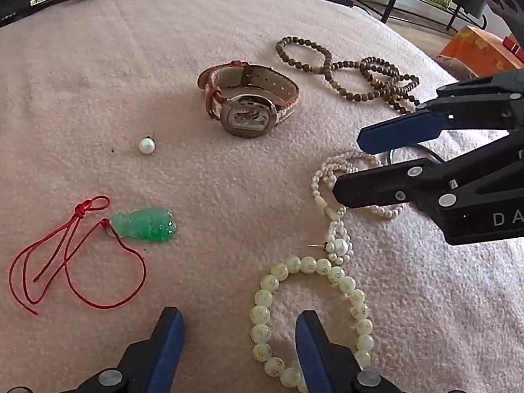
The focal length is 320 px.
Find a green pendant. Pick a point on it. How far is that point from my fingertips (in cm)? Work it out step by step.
Where the fingertips would meet: at (236, 319), depth ≈ 13.1 cm
Green pendant: at (153, 224), depth ≈ 14.1 cm
Ahead = object depth - fingertip depth = 14.1 - 13.1 = 1.0 cm
Right of the fingertips ≈ -3.7 cm
Down from the fingertips ≈ -4.0 cm
Straight-line distance = √(ahead² + right² + down²) = √(1.0² + (-3.7)² + (-4.0)²) = 5.5 cm
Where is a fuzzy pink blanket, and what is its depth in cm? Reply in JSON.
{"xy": [60, 92], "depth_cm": 18.4}
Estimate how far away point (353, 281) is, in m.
0.144
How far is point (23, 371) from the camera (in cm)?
9.9
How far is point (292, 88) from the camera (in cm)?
19.4
